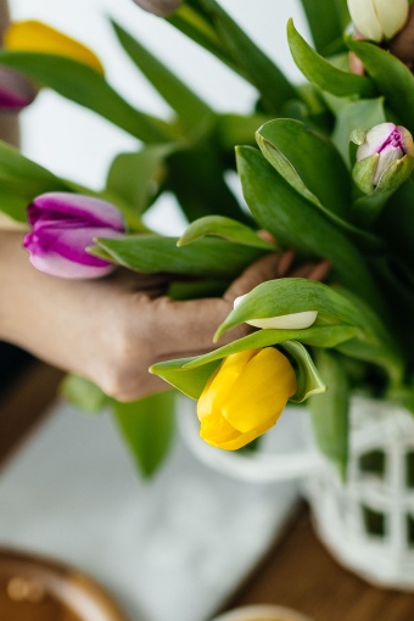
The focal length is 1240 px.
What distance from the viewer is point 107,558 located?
967 mm

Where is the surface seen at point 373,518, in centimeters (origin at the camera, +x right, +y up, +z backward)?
(12, -15, -87)

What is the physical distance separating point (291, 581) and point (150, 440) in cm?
16

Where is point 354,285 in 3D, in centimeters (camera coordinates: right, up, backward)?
(8, 1, -70)

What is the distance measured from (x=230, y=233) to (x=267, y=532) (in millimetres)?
364

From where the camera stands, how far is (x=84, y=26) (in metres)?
1.51

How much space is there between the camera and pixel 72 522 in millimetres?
999

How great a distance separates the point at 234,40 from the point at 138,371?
0.21 meters

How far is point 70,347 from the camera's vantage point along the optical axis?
0.72 metres

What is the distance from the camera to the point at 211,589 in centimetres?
92

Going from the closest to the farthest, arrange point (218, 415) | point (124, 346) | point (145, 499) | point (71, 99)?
point (218, 415), point (124, 346), point (71, 99), point (145, 499)

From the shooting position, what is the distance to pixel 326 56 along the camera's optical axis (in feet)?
2.49

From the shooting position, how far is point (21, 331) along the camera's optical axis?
764 millimetres

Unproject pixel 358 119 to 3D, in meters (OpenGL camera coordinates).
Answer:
(0.08, 0.10, -0.66)

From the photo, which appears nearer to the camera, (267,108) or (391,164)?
(391,164)

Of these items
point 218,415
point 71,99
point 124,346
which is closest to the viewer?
point 218,415

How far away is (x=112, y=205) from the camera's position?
69cm

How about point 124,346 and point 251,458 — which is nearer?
point 124,346

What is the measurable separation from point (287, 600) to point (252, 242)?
0.35 metres

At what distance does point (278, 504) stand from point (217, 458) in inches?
2.6

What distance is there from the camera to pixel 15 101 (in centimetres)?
77

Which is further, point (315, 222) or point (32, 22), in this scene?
point (32, 22)

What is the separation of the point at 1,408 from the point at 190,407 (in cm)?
19
